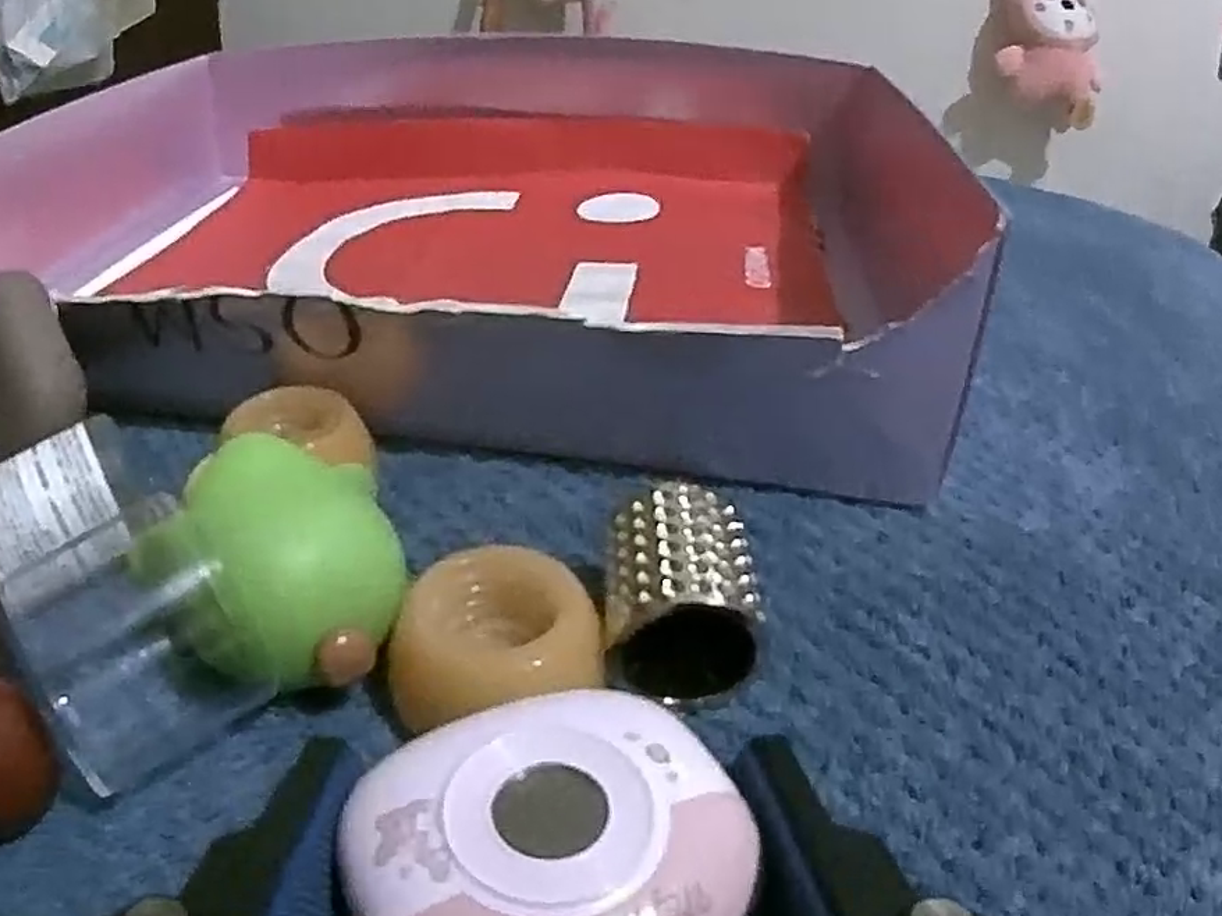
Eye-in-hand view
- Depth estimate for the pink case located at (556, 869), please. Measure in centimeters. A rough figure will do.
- 9 cm
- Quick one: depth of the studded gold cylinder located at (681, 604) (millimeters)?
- 124 mm
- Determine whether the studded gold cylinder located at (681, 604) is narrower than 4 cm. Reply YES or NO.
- YES
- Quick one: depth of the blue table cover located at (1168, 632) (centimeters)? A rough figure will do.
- 14 cm
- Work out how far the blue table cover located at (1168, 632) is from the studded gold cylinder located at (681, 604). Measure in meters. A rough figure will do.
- 0.11 m
